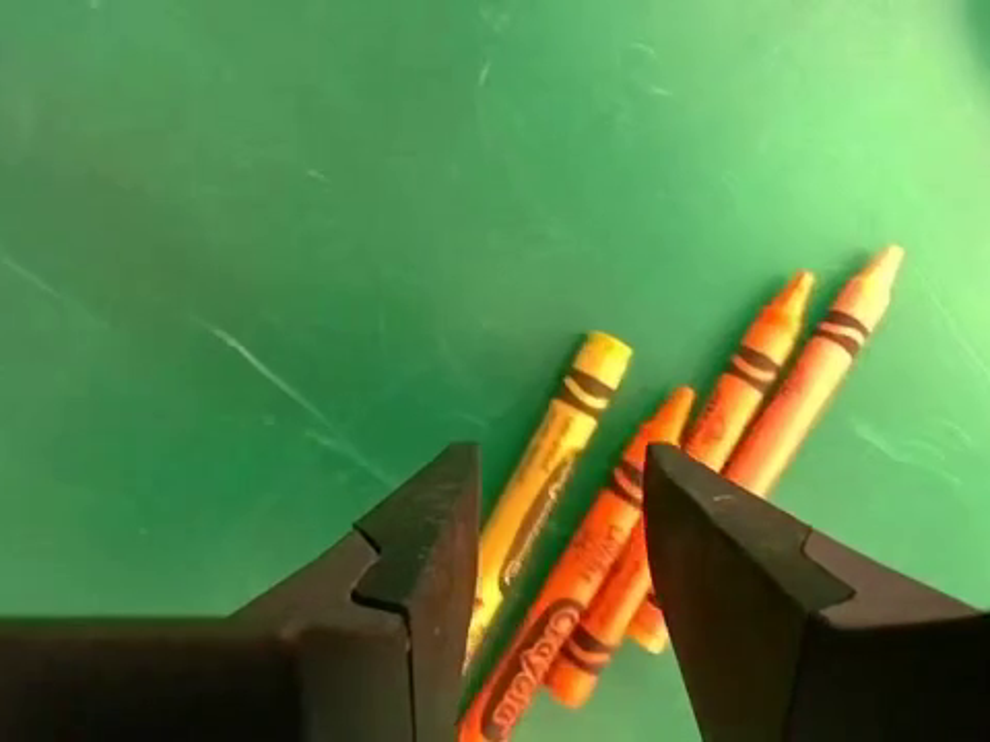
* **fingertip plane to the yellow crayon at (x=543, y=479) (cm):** 1.1
